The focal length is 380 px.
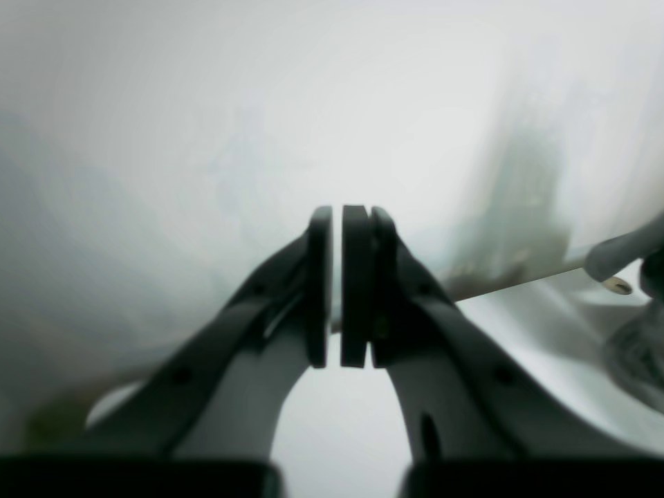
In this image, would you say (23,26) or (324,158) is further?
(324,158)

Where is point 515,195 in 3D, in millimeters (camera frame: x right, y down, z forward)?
(345, -100, 690)

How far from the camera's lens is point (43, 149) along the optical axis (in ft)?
1.418

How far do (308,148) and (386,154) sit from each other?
0.122 meters

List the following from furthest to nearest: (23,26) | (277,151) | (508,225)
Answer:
(508,225) > (277,151) > (23,26)

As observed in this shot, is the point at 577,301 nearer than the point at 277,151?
No

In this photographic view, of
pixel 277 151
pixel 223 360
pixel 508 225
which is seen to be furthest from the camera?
pixel 508 225

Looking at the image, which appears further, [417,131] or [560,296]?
[560,296]

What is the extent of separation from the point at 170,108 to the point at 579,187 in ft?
2.416

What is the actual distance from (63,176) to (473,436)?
534mm

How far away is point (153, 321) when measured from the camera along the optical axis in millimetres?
630

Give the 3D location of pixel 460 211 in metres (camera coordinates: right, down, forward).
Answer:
(0.235, -0.067, 0.674)

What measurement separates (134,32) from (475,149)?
49.1 cm

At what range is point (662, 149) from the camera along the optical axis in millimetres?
732

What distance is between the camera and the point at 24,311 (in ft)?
1.795

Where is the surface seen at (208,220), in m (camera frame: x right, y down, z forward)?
(-0.176, -0.040, 0.549)

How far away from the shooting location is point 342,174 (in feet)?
1.853

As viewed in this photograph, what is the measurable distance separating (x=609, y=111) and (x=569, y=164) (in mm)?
105

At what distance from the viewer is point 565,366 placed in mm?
650

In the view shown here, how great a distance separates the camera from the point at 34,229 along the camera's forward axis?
0.482m

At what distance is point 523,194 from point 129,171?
2.131 feet

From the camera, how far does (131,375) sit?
0.677 m

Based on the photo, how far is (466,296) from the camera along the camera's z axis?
0.809 metres
